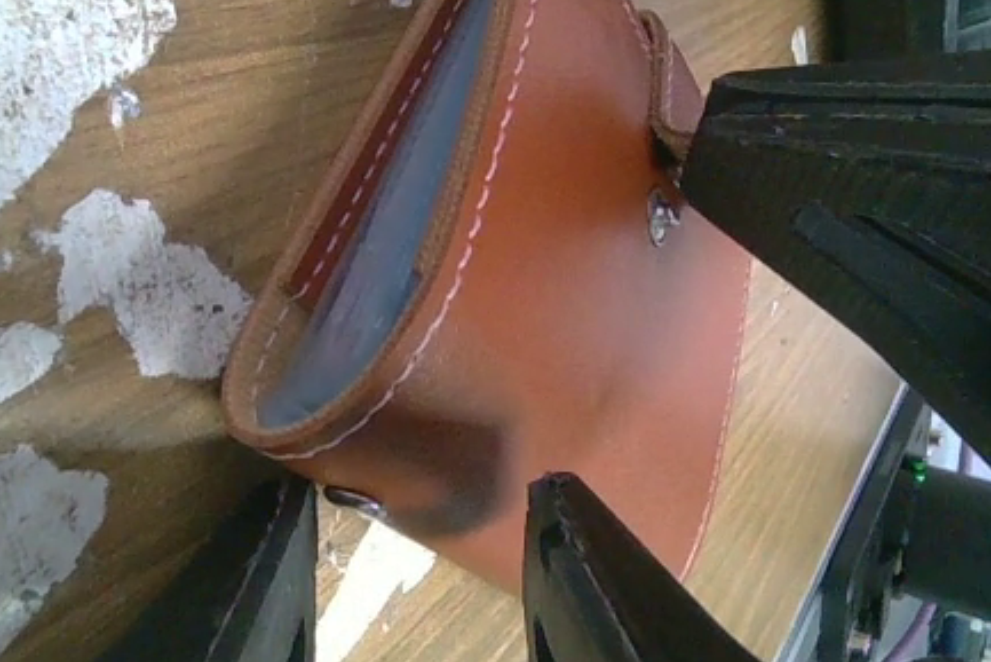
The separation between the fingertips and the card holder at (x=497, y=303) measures 2.7 cm.
